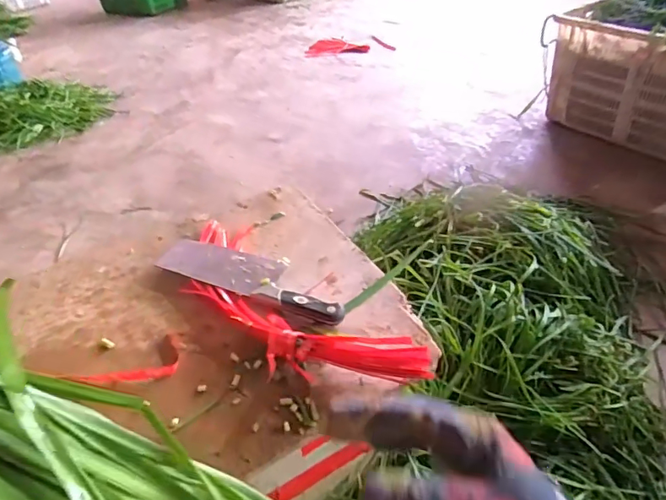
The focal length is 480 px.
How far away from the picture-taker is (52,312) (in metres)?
0.62

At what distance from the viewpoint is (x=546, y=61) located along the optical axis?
1691 millimetres

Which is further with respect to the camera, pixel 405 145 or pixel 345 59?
pixel 345 59

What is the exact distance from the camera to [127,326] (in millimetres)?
606

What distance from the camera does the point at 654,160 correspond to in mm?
1335

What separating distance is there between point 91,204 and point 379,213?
2.852ft

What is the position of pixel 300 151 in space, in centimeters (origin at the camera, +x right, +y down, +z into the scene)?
(-11.8, -35.4, 172.5)

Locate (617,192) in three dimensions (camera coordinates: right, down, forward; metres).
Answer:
(0.845, -0.172, 1.420)

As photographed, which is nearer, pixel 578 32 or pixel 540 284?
pixel 540 284

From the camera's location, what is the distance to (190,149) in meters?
1.74

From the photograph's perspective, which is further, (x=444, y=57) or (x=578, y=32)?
(x=444, y=57)

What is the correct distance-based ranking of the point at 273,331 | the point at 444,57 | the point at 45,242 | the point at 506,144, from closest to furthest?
the point at 273,331 < the point at 45,242 < the point at 506,144 < the point at 444,57

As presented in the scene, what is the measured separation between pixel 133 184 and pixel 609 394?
1407 mm

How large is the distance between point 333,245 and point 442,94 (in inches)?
62.12

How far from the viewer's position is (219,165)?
167.3cm

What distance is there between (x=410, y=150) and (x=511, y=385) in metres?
1.06

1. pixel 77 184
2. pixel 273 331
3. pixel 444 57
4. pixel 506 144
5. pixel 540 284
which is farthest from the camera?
pixel 444 57

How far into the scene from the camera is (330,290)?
0.64 meters

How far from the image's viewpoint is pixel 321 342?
0.53m

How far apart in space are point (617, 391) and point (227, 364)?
2.198ft

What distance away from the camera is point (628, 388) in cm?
81.2

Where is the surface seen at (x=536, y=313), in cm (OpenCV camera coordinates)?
(36.0, 11.3, 84.6)

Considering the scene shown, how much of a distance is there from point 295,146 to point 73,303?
1230mm
